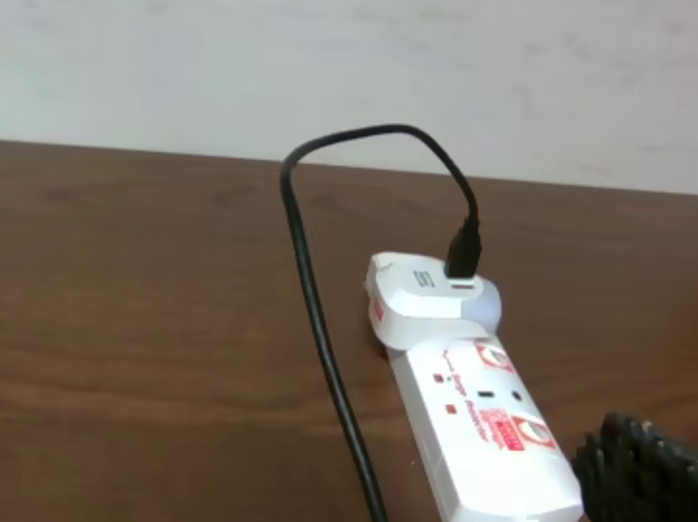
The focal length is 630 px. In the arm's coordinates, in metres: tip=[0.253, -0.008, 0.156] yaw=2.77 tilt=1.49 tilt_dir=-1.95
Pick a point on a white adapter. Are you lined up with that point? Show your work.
White adapter: pixel (502, 478)
Going straight down, the gripper lands: below the image
Gap right in the image ≈ 0.117 m
Gap up in the image ≈ 0.123 m
Image right, in the arm's axes = (cos(yaw), sin(yaw)) = (cos(2.77), sin(2.77)) = (-0.932, 0.363)
Image up, in the arm's axes = (-sin(yaw), cos(yaw)) = (-0.363, -0.932)
Move = gap right · image right + gap up · image up = 0.117 · (-0.932, 0.363) + 0.123 · (-0.363, -0.932) = (-0.154, -0.072) m
New position = tip + move = (0.253, -0.008) + (-0.154, -0.072) = (0.099, -0.080) m
Distance to move = √((-0.154)² + (-0.072)²) = 0.170 m
Lined up (within 0.02 m)? 0.170 ≥ 0.02, so no
